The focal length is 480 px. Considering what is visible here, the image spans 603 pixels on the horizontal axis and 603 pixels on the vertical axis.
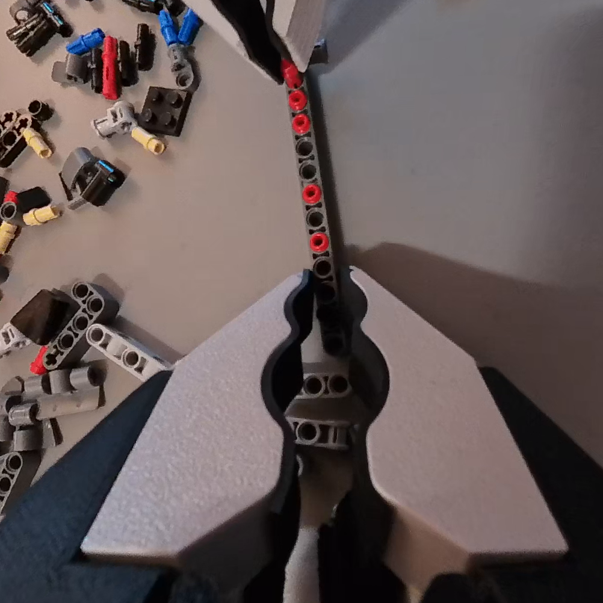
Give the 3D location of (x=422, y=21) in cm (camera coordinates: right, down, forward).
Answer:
(4.1, -9.2, 16.3)

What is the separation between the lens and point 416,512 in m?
0.065

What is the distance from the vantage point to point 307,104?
0.161 m

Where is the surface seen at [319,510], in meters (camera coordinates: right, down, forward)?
(0.006, 0.064, 0.144)

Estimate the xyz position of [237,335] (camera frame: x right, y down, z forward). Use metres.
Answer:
(-0.013, 0.008, 0.105)

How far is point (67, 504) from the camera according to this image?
0.229ft

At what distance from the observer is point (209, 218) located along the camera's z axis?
17.2 centimetres

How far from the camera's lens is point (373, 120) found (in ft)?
0.531

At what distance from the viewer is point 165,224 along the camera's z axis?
17.6 centimetres

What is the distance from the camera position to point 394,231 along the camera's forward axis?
6.03 inches

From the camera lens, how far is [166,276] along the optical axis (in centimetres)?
17.3

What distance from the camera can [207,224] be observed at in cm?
17.2

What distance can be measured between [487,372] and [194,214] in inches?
4.68
